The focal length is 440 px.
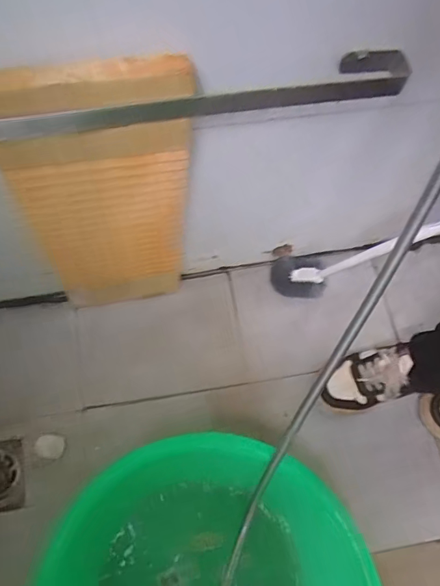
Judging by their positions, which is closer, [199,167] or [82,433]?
[199,167]

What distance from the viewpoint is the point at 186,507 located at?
2.235 feet

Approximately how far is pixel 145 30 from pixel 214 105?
0.09 m

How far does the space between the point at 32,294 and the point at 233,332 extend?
38.2 cm

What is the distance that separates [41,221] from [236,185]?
27.4cm

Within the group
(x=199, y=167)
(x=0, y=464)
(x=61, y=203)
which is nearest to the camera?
(x=61, y=203)

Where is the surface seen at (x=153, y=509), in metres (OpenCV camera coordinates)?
(-0.107, 0.338, 0.664)

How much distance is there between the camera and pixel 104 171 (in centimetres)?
48.3

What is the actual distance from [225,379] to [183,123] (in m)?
0.49

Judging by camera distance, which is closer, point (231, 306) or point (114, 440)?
point (114, 440)

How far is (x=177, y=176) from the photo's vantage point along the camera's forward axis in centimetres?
52.3

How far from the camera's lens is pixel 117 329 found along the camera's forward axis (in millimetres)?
802

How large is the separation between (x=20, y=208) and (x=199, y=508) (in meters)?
0.52

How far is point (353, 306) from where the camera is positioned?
0.85 meters

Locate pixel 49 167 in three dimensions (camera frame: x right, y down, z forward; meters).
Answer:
(-0.182, -0.132, 0.454)

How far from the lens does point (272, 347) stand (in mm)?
829

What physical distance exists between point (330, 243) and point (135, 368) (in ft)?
1.45

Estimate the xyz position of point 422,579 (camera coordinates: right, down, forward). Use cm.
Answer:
(32.1, 45.9, 70.5)

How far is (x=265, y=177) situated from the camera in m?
0.63

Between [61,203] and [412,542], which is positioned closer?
[61,203]

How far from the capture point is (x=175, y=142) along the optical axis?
0.47 m

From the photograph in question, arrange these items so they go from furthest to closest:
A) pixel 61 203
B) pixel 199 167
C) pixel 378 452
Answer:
pixel 378 452 > pixel 199 167 > pixel 61 203

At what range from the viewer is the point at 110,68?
377mm
